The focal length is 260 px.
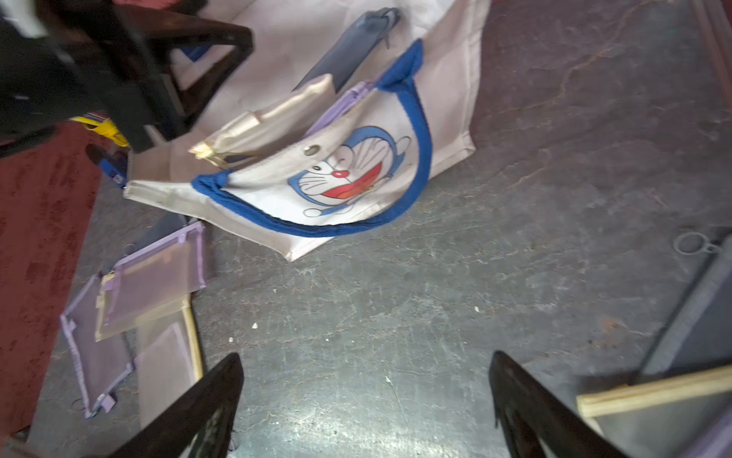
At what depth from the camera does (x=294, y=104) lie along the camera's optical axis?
0.619ft

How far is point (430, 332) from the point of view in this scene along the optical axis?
32.6 cm

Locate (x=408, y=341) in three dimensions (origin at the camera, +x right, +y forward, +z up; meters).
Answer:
(0.060, 0.331, -0.140)

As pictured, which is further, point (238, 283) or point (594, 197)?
point (238, 283)

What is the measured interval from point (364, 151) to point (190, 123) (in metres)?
0.134

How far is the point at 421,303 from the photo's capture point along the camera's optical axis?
337mm

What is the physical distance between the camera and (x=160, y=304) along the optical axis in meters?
0.442

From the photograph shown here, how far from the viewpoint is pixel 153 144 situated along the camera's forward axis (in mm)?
166

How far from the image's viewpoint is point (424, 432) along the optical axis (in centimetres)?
30.3

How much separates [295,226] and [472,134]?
0.280 metres

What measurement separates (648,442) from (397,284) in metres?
0.276

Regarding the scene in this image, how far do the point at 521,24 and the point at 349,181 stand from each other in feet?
1.201

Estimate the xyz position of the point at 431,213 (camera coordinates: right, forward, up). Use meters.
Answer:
(0.098, 0.361, 0.014)

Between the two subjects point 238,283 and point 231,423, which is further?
point 238,283

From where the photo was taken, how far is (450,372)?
1.013ft

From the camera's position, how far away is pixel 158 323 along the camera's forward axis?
45.6 cm

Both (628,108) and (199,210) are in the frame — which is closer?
(199,210)
